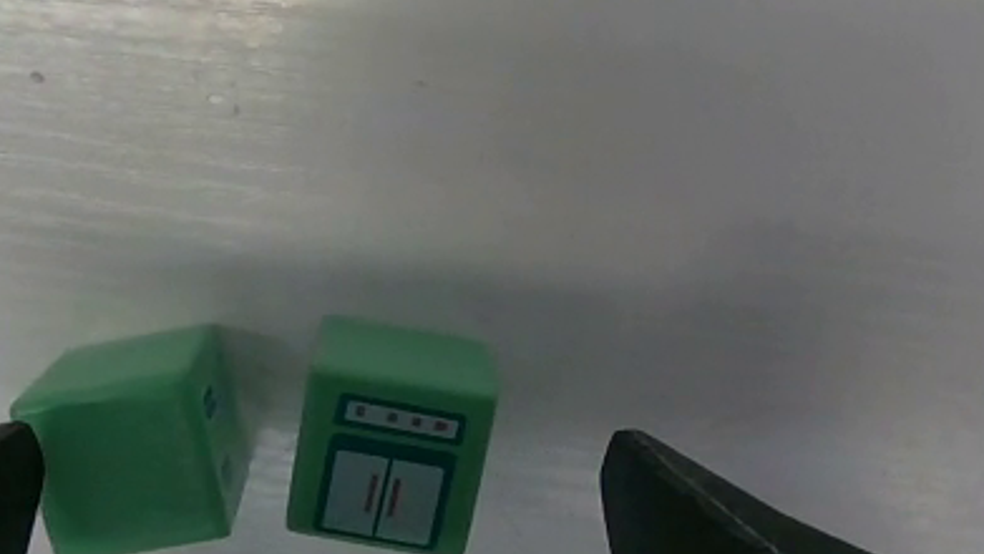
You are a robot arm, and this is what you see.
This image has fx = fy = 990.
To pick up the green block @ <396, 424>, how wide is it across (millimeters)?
approx. 29 millimetres
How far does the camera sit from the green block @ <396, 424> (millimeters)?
approx. 154 millimetres
